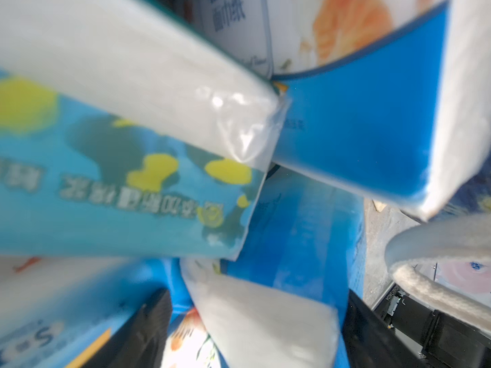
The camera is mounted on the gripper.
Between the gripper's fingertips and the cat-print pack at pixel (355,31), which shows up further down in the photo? the gripper's fingertips
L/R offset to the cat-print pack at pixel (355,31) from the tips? 0.8 in right
